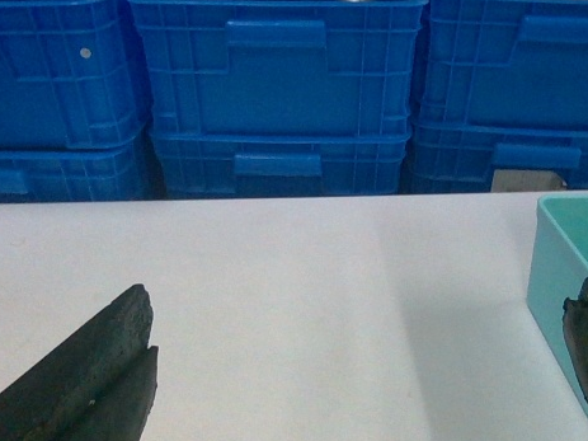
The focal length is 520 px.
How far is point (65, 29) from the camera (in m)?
0.502
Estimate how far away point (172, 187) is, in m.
0.656
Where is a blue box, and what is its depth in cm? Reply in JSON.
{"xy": [310, 66], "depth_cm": 56.8}
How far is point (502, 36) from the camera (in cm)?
58.6
